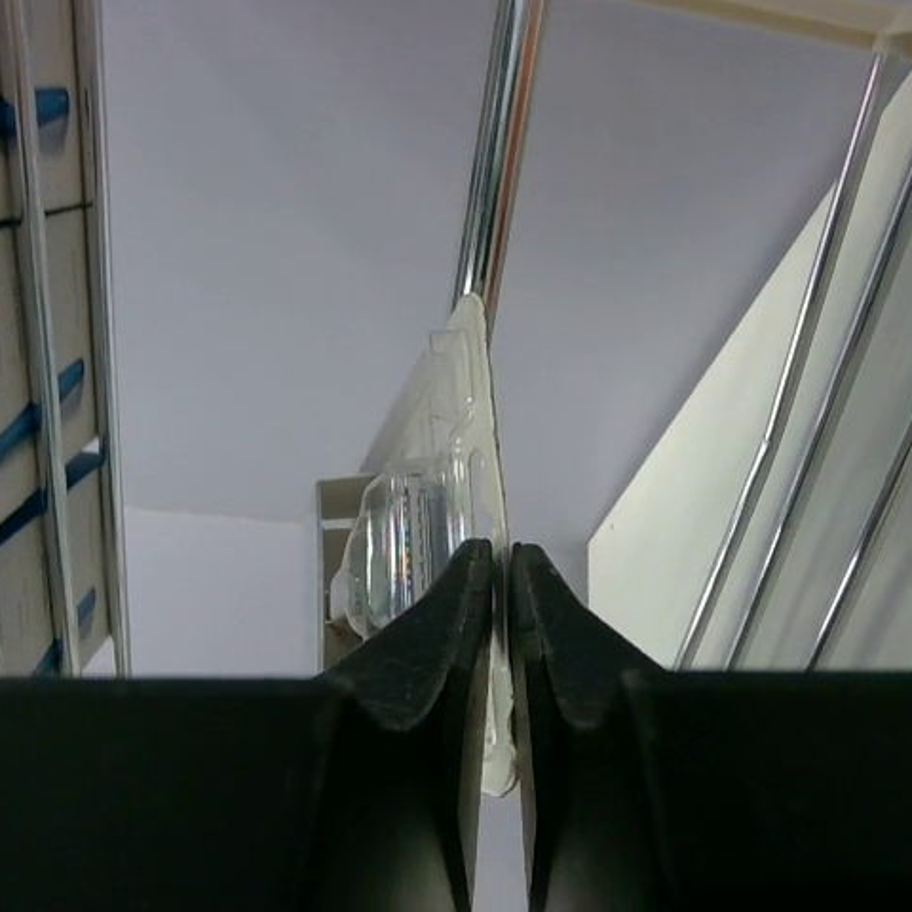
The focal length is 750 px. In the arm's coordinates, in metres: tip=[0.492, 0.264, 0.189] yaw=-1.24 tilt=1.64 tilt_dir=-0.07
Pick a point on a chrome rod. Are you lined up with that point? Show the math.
Chrome rod: at (884, 65)
Spot straight below the gripper: right of the image
Offset right in the image ~ 0.119 m (as if seen from straight overhead; perspective puts the point's pixel left of the landing spot)
Offset up in the image ~ 0.239 m
Image right, in the arm's axes = (cos(yaw), sin(yaw)) = (cos(-1.24), sin(-1.24)) = (0.325, -0.946)
Image up, in the arm's axes = (-sin(yaw), cos(yaw)) = (0.946, 0.325)
Move = offset right * image right + offset up * image up = 0.119 * (0.325, -0.946) + 0.239 * (0.946, 0.325) = (0.265, -0.035) m
Target = tip + move = (0.492, 0.264) + (0.265, -0.035) = (0.757, 0.229) m
Distance to move = sqrt(0.265**2 + (-0.035)**2) = 0.267 m
Lined up (within 0.02 m)? 0.267 >= 0.02, so no
